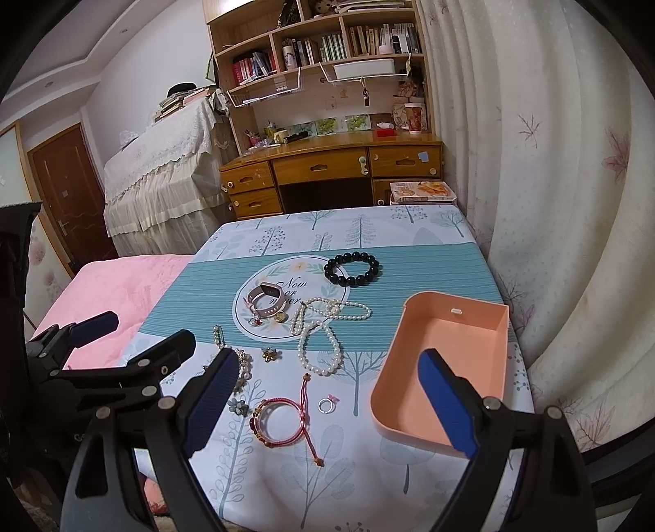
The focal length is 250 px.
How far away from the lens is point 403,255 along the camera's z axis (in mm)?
438

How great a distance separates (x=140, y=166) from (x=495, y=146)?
2112 millimetres

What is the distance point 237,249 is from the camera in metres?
0.569

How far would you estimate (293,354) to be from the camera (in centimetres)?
32.0

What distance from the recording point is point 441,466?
0.581ft

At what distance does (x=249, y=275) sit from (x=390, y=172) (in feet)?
2.896

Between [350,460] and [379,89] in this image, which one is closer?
[350,460]

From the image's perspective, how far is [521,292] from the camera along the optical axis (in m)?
0.423

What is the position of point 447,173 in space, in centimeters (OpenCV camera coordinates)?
(54.2, -49.9, 98.0)

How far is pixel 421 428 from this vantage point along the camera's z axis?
21.3cm

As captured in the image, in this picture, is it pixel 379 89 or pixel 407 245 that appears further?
pixel 379 89

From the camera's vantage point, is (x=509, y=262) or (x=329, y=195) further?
(x=329, y=195)

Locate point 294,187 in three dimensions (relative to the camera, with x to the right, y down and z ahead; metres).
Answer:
(-0.187, -0.515, 1.289)

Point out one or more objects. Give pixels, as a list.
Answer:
- red bracelet (281, 422)

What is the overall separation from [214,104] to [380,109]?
1.027 m

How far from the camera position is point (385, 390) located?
247mm

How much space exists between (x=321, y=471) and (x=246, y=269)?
1.317ft

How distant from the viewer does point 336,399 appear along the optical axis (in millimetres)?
262
